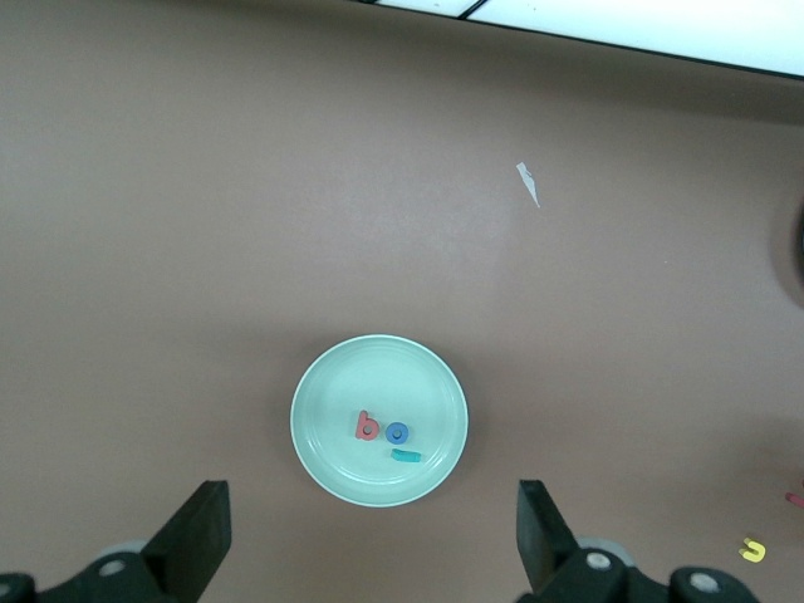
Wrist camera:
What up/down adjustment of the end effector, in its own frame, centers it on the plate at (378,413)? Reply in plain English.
Go 0.096 m down.
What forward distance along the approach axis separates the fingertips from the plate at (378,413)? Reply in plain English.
Around 0.393 m to go.
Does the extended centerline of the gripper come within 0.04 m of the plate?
no
